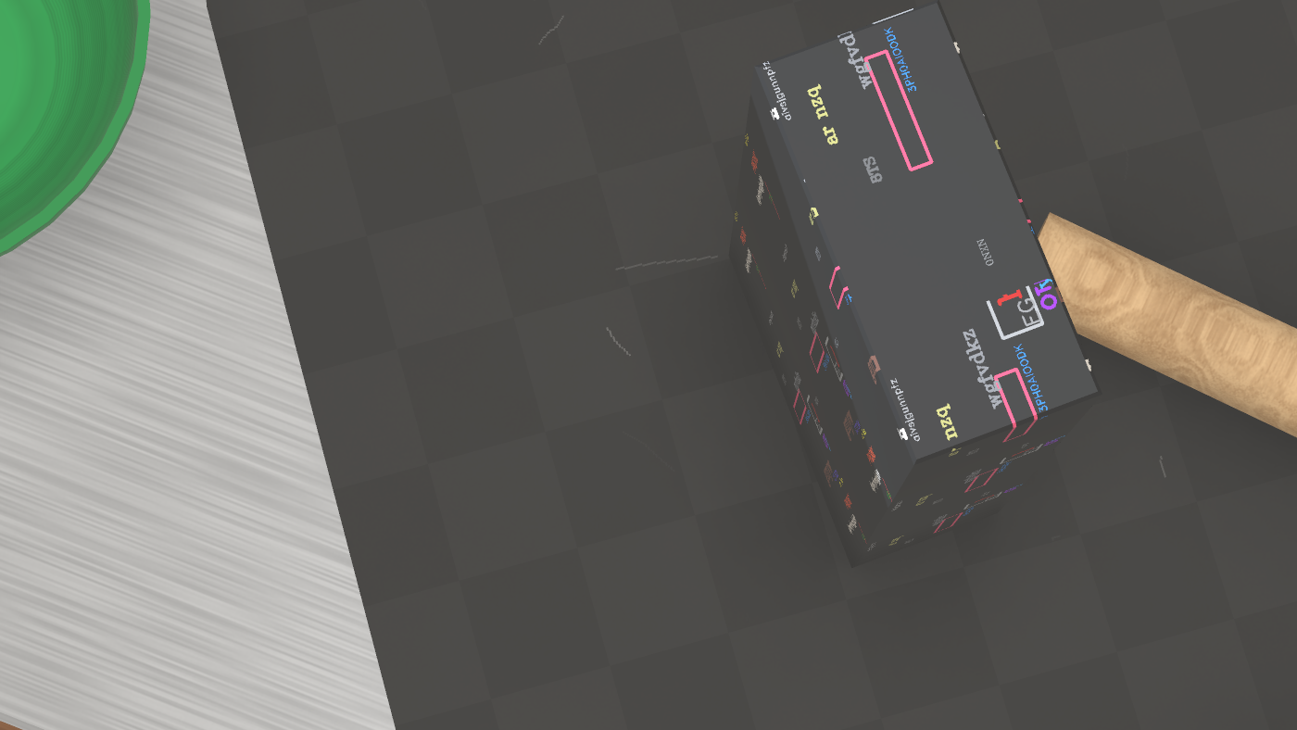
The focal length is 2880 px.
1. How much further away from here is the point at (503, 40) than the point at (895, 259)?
7.2 in
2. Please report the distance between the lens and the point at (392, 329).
29.0 in
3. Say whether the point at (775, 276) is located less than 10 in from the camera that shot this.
no
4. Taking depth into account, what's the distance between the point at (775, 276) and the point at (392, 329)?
4.8 in
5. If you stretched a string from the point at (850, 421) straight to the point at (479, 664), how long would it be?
5.6 in
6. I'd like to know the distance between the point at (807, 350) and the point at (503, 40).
5.8 in
